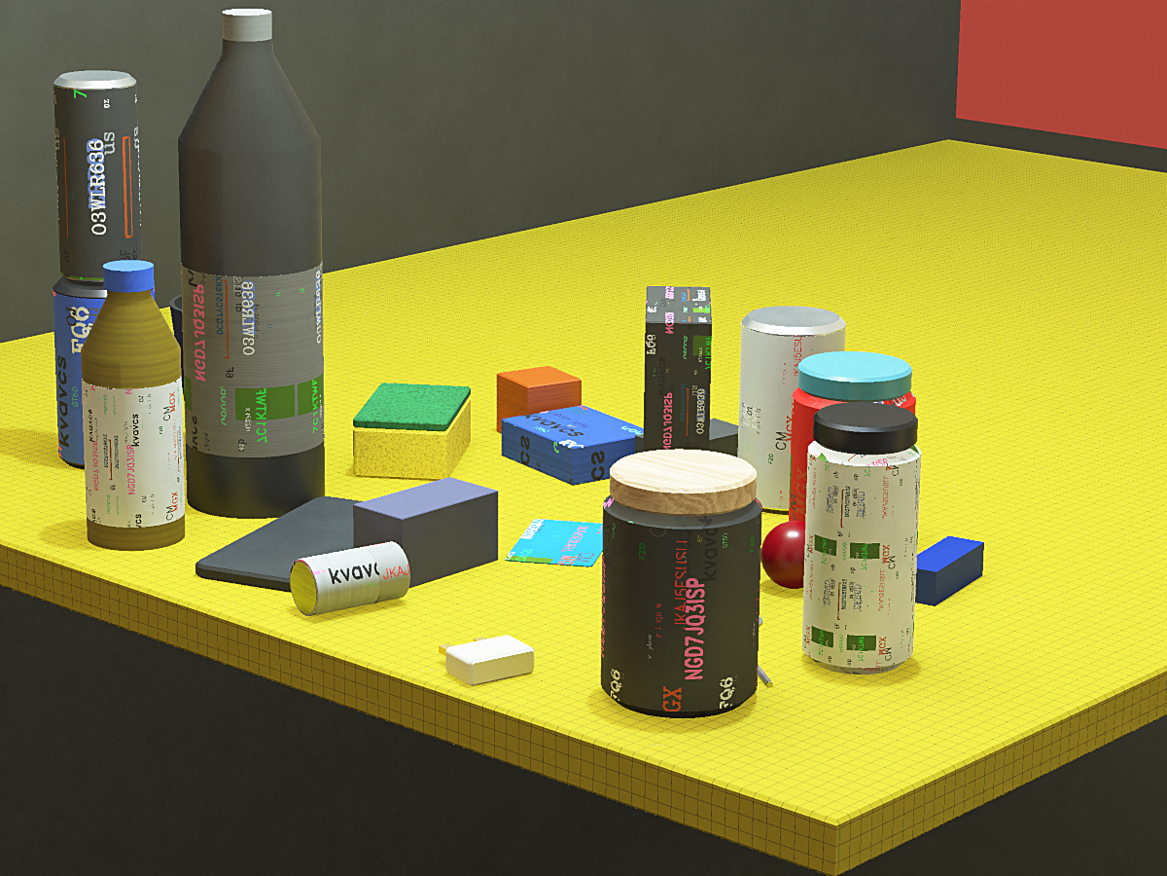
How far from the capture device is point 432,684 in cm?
164.3

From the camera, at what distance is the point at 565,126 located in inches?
109.99

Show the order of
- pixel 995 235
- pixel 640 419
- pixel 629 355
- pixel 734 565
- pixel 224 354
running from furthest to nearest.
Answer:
pixel 995 235 → pixel 629 355 → pixel 640 419 → pixel 224 354 → pixel 734 565

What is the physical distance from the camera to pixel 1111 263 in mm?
2673

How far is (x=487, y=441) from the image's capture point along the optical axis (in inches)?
82.82

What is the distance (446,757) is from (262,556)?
103.6 cm

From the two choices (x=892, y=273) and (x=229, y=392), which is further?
(x=892, y=273)

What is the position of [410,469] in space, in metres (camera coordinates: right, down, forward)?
(-0.113, 0.021, 2.009)

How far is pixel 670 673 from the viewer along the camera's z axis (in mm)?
1585

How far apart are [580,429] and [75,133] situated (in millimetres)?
380

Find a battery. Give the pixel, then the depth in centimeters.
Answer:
(349, 578), 174.2 centimeters

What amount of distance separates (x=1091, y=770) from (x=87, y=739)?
116.8 centimetres

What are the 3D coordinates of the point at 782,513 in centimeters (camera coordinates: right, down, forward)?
(12.6, 4.8, 194.5)

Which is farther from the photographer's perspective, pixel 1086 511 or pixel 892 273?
pixel 892 273

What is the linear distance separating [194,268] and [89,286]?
132mm

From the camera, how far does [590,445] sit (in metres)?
2.003

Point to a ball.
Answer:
[785, 554]

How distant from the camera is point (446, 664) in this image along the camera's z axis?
165.5 centimetres

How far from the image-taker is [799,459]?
6.035 feet
